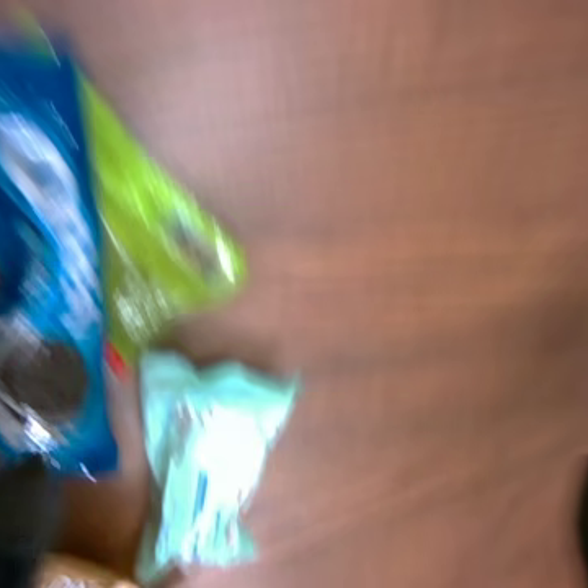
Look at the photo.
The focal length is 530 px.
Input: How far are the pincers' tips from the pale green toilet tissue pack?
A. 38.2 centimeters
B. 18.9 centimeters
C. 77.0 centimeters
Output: B
